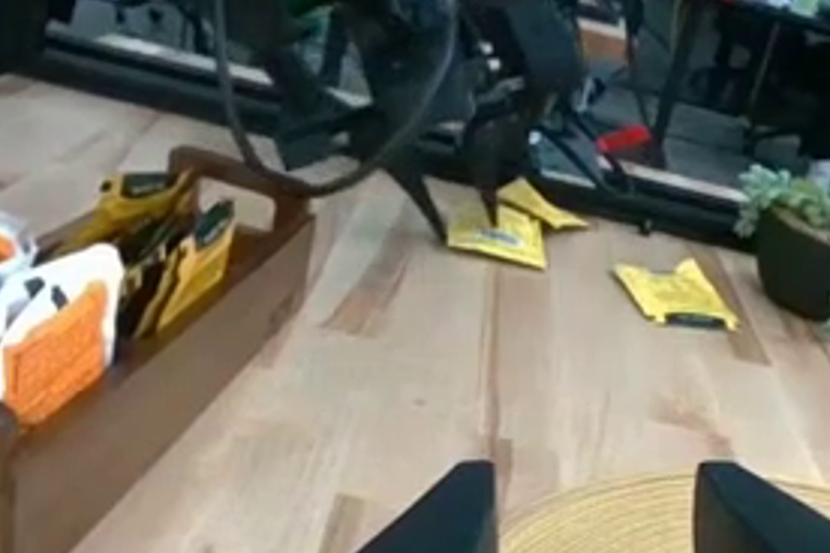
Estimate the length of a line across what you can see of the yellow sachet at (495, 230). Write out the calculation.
Actual size: about 5.9 cm
Edges: (454, 221), (542, 241)
Size in the image = sqrt((542 - 454)^2 + (241 - 221)^2) = 90 px
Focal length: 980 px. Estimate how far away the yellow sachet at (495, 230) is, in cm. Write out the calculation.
Distance = focal length * actual size / size in the image = 980 * 5.9 / 90 = 64.2 cm
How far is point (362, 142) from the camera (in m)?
0.567
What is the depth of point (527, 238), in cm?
64.5
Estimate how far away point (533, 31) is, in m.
0.604
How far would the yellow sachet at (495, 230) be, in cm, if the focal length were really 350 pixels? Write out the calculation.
Distance = focal length * actual size / size in the image = 350 * 5.9 / 90 = 22.9 cm
